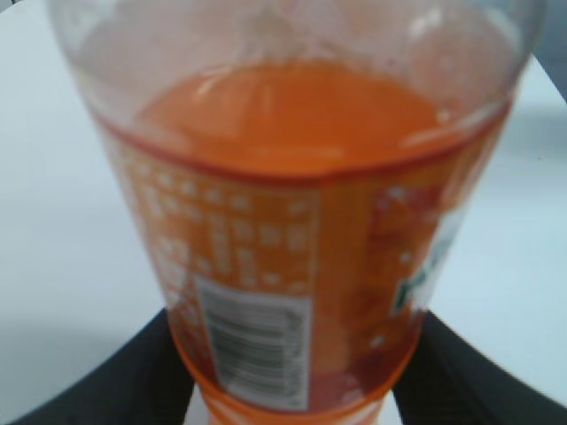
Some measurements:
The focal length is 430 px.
How far off is point <548, 203> from point <154, 408> in centimetres? Roughly is fine. 25 cm.
Point <262, 407> to point <527, 272>, how far in centimetres? Roughly is fine. 18 cm.
Which has the larger depth value, point <548, 203> or point <231, 397>? Point <548, 203>.
How much distance separates the camera from point <97, 391> in centimetres? Roughly is fine. 7 cm.
What's the distance between point <231, 397> and point <549, 345> in centimetres? Roughly is fine. 17 cm.
